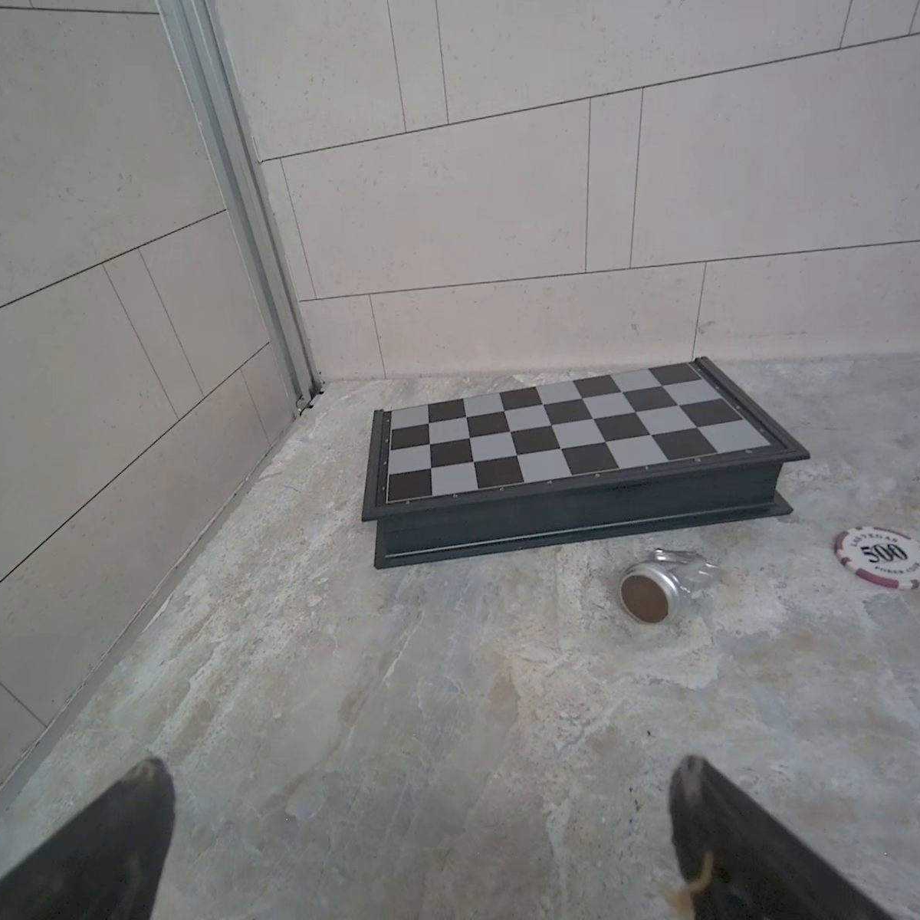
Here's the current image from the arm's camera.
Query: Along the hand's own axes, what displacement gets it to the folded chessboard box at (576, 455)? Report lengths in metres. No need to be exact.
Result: 0.10 metres right, 0.04 metres down, 0.23 metres forward
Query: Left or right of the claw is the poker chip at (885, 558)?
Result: right
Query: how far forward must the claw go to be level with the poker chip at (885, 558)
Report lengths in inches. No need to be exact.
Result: 6 inches
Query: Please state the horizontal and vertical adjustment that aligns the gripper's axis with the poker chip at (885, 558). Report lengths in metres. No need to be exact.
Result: 0.24 metres right, 0.06 metres down
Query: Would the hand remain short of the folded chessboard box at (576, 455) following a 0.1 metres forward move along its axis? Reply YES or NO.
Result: YES
